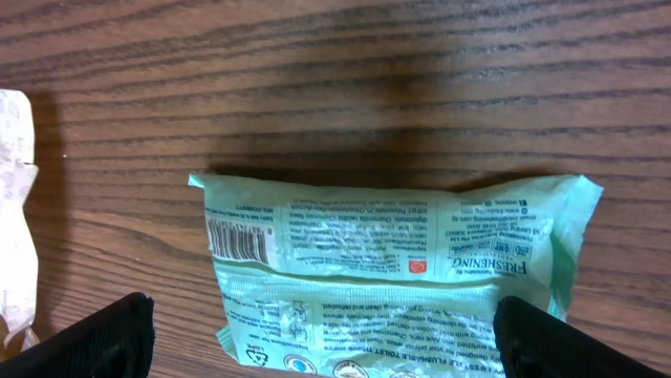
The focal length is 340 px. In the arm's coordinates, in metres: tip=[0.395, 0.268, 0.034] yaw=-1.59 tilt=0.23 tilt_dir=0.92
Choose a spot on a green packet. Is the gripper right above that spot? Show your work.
Green packet: pixel (367, 273)
Going straight down, the gripper lands at: (340, 282)
Gap right in the picture ≈ 0.008 m
Gap up in the picture ≈ 0.004 m
Picture right, in the arm's axes = (cos(yaw), sin(yaw)) = (cos(-1.59), sin(-1.59)) = (-0.019, -1.000)
Picture up, in the arm's axes = (-sin(yaw), cos(yaw)) = (1.000, -0.019)
Move = gap right × picture right + gap up × picture up = 0.008 × (-0.019, -1.000) + 0.004 × (1.000, -0.019) = (0.004, -0.008) m
Target = tip + move = (0.395, 0.268) + (0.004, -0.008) = (0.399, 0.260) m
Distance to move = √(0.004² + (-0.008)²) = 0.009 m
Lined up (within 0.02 m)? 0.009 < 0.02, so yes
